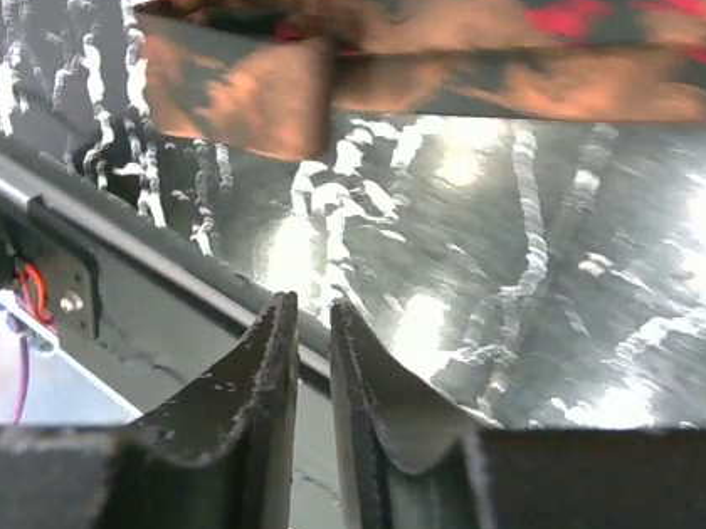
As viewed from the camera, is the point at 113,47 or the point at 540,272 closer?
the point at 540,272

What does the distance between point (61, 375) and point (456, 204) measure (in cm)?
39.3

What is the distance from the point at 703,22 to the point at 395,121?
0.349ft

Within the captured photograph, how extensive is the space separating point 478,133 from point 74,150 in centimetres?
24.9

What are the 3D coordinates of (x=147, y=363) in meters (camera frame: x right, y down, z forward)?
(-0.131, 0.063, 0.417)

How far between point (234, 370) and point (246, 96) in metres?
0.127

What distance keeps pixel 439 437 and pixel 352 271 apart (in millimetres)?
214

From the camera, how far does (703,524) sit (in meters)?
0.033

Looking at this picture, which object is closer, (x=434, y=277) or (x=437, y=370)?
(x=434, y=277)

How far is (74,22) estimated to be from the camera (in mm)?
318

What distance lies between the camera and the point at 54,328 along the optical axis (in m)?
0.474

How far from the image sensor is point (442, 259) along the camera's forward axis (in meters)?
0.258

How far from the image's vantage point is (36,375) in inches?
21.30

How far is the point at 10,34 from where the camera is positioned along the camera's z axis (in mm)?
353

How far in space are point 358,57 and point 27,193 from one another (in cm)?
29.9

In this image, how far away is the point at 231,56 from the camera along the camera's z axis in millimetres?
201

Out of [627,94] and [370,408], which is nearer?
[370,408]

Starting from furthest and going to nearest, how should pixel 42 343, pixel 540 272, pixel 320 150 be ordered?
pixel 42 343 → pixel 540 272 → pixel 320 150

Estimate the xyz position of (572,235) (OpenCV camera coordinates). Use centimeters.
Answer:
(7.3, -1.0, 22.4)

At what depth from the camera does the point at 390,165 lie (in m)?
0.251

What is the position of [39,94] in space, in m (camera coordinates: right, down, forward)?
(-0.181, -0.098, 0.364)

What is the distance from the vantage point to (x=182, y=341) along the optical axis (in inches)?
15.20

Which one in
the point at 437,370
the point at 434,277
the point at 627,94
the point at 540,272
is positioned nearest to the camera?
the point at 627,94
